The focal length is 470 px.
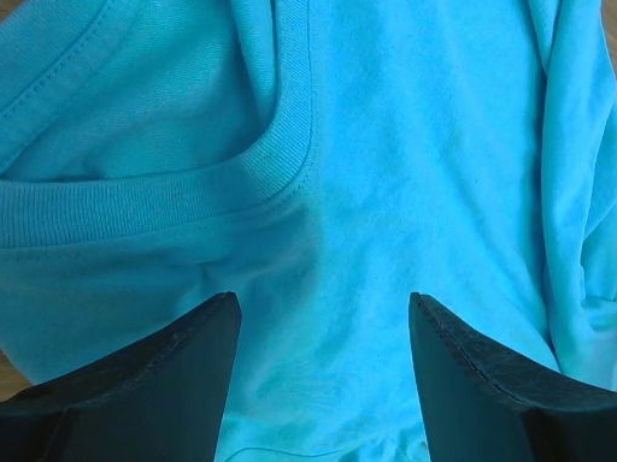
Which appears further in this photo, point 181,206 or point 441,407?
point 181,206

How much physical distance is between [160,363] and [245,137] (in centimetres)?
8.3

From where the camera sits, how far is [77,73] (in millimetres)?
121

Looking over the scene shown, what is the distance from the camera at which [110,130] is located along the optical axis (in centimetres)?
13.2

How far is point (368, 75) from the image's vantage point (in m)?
0.17

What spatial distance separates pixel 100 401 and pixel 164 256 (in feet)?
0.28

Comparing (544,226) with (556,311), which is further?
(556,311)

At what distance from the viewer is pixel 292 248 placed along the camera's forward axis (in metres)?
0.16

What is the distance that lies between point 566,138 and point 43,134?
234 millimetres

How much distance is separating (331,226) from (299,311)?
0.04 m

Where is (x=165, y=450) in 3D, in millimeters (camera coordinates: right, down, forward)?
(-27, 42, 89)

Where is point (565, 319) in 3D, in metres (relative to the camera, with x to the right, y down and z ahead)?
(0.171, 0.059, 0.299)

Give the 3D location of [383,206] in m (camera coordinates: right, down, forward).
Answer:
(0.032, -0.010, 0.196)

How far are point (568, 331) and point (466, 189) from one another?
0.15 metres

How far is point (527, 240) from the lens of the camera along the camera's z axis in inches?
10.73

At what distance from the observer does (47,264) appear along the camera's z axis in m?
0.13

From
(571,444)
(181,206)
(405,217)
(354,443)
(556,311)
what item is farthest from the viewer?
(556,311)

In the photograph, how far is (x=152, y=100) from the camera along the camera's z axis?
13.5 centimetres

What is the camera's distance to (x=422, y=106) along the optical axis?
190 mm

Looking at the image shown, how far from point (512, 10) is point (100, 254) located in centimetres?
19.9

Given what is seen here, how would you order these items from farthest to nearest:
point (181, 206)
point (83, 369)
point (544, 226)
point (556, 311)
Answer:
point (556, 311) → point (544, 226) → point (181, 206) → point (83, 369)

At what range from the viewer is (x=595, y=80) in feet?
0.77
